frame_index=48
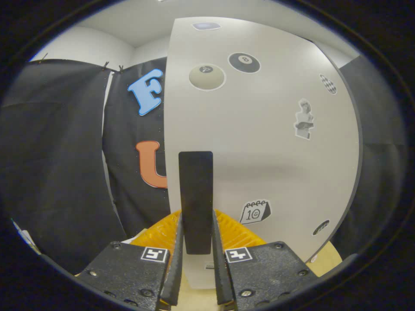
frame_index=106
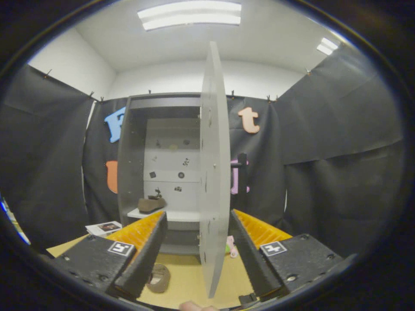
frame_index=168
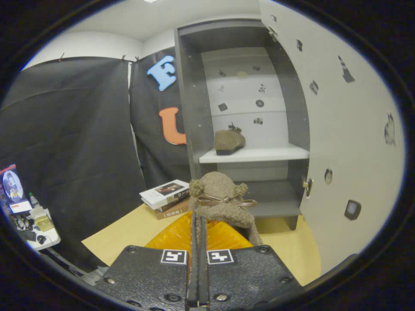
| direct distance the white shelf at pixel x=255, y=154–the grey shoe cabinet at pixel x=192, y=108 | 26.0 cm. |
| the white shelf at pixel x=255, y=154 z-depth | 43.1 cm. |
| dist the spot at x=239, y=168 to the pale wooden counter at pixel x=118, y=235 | 66.6 cm. |
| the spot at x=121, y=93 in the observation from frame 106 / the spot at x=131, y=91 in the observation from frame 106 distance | 10.3 cm. |
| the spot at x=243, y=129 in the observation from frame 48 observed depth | 15.9 cm. |
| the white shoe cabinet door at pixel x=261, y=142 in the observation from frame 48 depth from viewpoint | 16.2 cm. |
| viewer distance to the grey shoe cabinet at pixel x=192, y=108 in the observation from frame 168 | 41.2 cm. |
